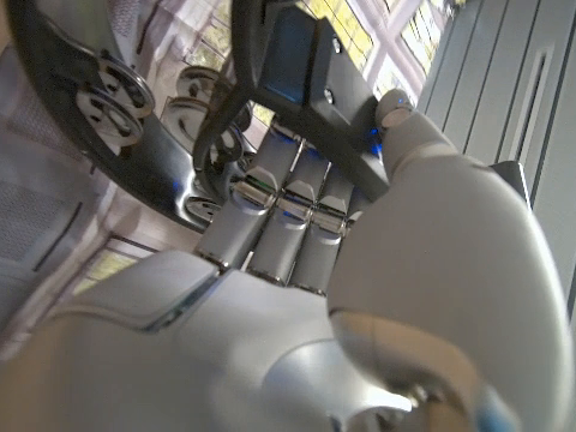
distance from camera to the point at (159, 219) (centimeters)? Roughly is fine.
56 centimeters
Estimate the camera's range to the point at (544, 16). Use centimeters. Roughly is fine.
133 centimeters
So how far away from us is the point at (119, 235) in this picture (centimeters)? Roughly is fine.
54 centimeters
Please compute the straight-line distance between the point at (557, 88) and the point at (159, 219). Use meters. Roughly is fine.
1.77 meters
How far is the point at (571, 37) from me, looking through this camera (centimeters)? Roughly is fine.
117 centimeters
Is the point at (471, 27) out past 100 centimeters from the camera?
yep
